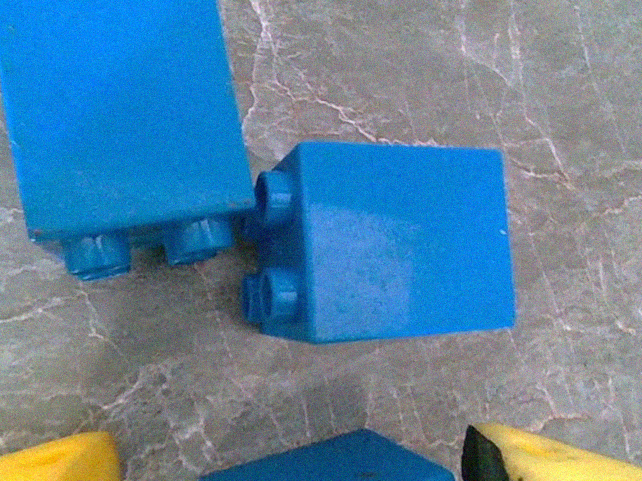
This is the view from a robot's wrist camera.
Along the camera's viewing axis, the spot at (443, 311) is 3 inches out.
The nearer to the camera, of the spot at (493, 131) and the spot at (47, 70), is the spot at (47, 70).
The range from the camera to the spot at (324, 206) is 3 inches.
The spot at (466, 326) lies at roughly 3 inches from the camera.
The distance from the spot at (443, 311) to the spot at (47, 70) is 3 inches.
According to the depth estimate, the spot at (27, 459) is 3 inches from the camera.
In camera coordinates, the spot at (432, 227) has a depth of 3 inches.
